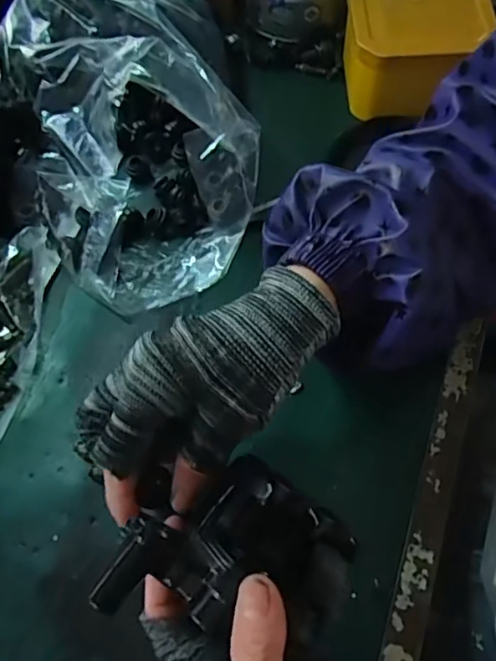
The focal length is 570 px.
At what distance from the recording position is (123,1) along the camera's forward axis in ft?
1.376

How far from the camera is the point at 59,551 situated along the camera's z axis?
0.316 meters

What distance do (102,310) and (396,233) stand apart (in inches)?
8.59

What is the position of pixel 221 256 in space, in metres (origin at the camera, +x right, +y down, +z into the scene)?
(-0.018, -0.051, 0.391)

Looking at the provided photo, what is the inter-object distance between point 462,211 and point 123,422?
18.4 cm

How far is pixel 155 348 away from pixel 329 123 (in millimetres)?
295

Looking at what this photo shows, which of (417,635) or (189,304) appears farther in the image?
(189,304)

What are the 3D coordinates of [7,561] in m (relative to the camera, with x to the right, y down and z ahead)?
(-0.134, 0.129, 0.316)

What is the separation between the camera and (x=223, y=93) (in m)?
0.393

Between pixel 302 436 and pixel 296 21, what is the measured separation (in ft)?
1.137

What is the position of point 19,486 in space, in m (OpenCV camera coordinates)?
(-0.134, 0.092, 0.333)

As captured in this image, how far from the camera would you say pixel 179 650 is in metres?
0.214

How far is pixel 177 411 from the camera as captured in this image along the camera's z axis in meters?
0.234

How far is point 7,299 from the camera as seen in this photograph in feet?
1.237

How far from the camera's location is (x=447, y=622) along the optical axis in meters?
0.347

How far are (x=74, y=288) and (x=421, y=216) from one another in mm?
244

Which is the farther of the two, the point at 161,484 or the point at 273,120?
the point at 273,120

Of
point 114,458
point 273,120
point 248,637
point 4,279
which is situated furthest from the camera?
point 273,120

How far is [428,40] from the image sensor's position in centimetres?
39.5

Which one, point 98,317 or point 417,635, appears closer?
point 417,635

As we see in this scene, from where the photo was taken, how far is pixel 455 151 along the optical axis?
0.270 metres

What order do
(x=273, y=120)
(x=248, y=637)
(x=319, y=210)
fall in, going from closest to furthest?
(x=248, y=637) < (x=319, y=210) < (x=273, y=120)

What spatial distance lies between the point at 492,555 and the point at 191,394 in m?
0.173
